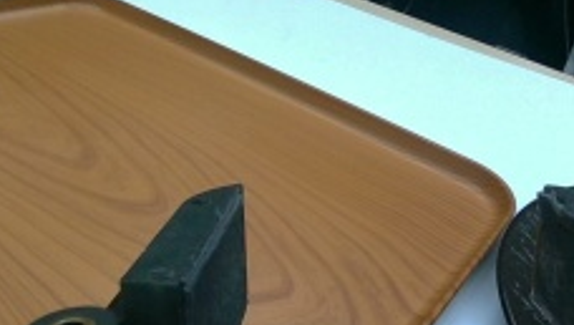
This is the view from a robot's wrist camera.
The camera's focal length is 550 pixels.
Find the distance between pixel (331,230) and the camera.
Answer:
Roughly 24.9 cm.
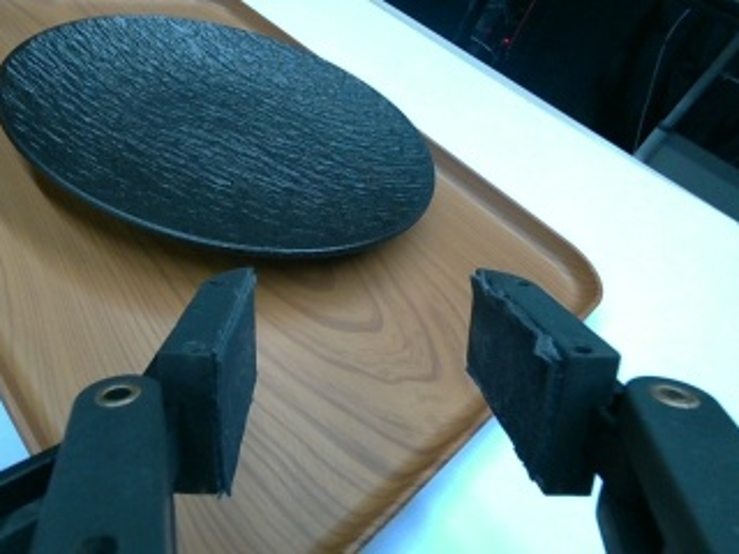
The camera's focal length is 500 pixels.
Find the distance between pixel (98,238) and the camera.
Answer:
Roughly 18.7 cm.
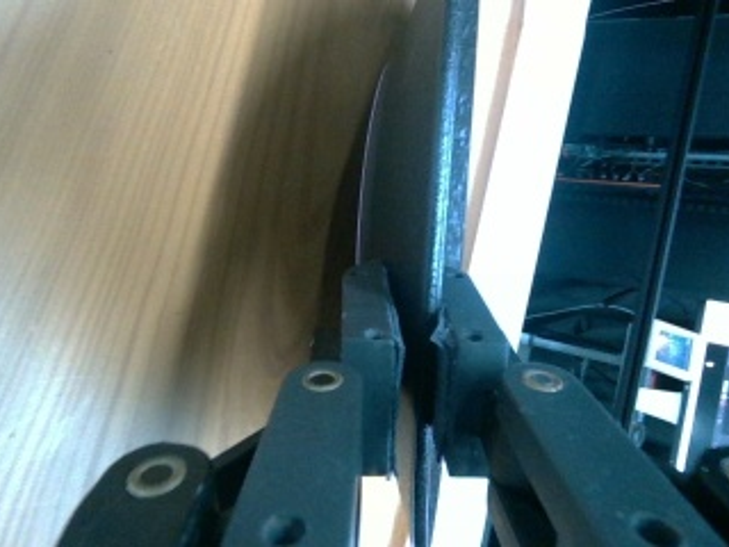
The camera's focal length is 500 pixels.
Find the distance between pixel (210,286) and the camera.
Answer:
Roughly 14.0 cm.
